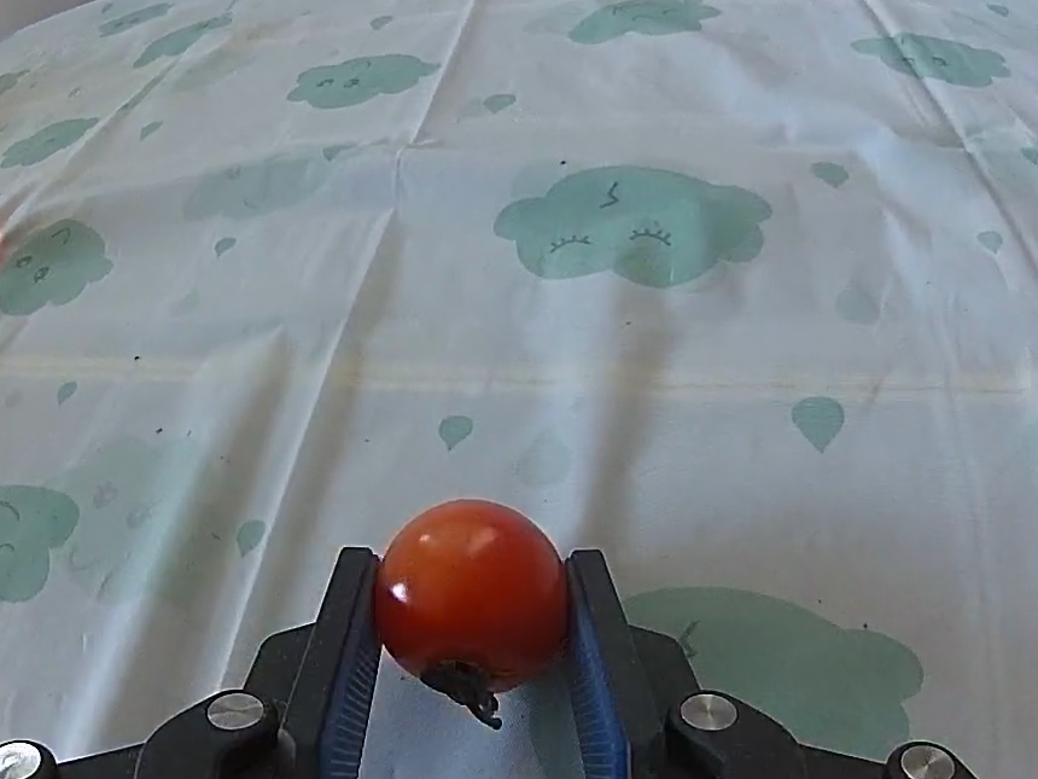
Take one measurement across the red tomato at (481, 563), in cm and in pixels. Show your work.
Real span ~ 2.6 cm
Edge pixels: (457, 664), (496, 502)
Span in the image = sqrt((496 - 457)**2 + (664 - 502)**2) = 167 px
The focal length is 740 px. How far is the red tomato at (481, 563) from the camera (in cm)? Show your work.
Distance from the camera = focal length * real span / span in the image = 740 * 2.6 / 167 = 11.5 cm
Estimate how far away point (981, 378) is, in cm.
13.8
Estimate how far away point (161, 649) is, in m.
0.14
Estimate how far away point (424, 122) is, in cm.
25.1
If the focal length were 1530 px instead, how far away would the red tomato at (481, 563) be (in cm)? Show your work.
Distance from the camera = focal length * real span / span in the image = 1530 * 2.6 / 167 = 23.8 cm
